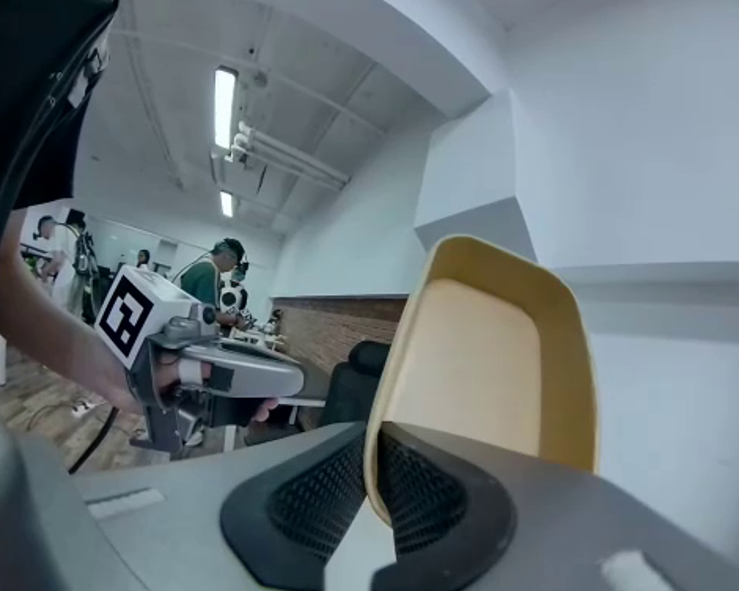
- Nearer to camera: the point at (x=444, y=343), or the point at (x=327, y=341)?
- The point at (x=444, y=343).
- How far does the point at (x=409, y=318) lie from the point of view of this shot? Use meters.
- 0.128 m.
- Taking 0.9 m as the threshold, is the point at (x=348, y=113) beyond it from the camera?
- Yes.
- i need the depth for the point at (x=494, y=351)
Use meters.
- 0.150 m.
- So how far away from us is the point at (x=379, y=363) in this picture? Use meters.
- 1.120 m.
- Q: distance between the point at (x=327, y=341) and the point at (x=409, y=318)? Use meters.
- 2.081 m.
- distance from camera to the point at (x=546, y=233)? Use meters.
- 0.598 m.
